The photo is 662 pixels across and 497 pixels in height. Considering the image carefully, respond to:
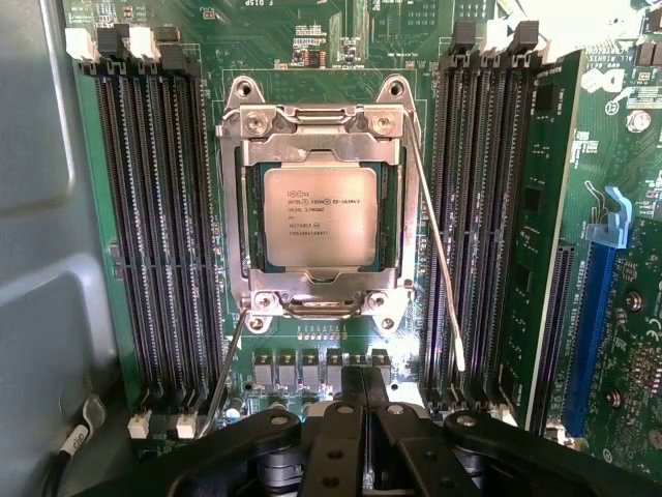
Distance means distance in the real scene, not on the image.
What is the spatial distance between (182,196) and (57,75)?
59 mm

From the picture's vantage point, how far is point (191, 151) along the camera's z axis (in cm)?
15.4

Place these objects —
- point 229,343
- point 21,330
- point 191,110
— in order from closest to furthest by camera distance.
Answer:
1. point 21,330
2. point 191,110
3. point 229,343

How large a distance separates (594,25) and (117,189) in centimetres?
18.7

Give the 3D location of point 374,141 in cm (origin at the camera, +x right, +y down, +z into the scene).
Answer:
(1.6, -4.1, 14.9)

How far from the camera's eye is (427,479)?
74mm

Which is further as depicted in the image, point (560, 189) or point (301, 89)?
point (301, 89)

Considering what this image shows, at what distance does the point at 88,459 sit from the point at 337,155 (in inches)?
6.15

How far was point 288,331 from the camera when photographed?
17.7 centimetres

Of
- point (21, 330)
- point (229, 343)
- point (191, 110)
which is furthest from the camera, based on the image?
point (229, 343)

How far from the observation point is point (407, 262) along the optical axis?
0.167m

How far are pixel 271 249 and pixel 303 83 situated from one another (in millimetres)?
63

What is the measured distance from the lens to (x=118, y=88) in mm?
148

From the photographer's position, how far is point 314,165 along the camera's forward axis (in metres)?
0.152

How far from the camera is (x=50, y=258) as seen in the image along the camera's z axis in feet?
0.465

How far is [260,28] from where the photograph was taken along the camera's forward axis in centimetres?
14.5

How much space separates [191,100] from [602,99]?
15.4 centimetres

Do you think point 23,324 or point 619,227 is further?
point 619,227

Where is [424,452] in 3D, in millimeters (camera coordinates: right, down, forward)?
(19, 41, 83)

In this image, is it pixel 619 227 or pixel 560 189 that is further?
pixel 619 227

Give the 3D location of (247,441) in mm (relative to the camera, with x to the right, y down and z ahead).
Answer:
(-18, 42, 90)

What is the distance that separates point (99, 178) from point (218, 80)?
0.061 meters

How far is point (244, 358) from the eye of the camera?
0.181 m
